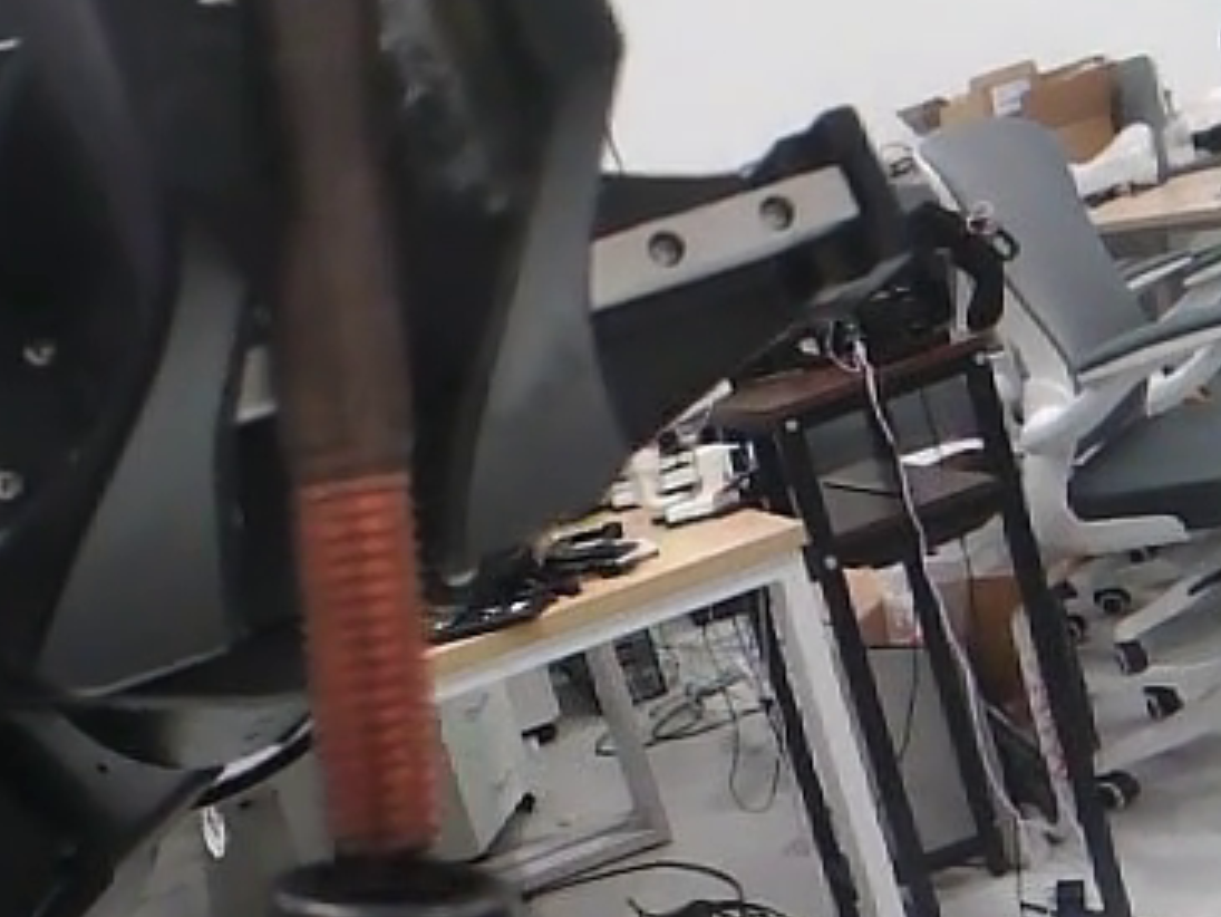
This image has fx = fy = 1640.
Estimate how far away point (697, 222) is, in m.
0.20
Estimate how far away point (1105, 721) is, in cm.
282.0
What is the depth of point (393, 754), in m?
0.11
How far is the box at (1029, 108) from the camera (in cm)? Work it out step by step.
Real span ≈ 51.2 cm
Edges: (911, 108), (1112, 108)
Span in the image = 1112 − 911 = 201 px
Distance = focal length × real span / span in the image = 1640 × 51.2 / 201 = 417.8 cm
